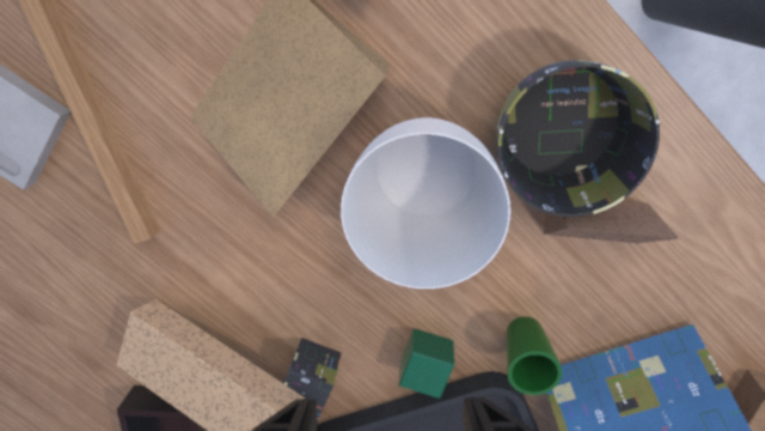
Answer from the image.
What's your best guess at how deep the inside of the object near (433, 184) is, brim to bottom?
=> 0.101m.
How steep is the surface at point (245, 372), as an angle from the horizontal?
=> 90 degrees.
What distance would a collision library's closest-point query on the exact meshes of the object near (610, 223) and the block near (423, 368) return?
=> 0.139m.
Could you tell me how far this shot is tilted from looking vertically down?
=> 23 degrees.
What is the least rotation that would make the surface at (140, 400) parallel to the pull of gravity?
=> 0 degrees.
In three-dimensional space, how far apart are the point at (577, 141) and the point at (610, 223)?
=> 0.076m.
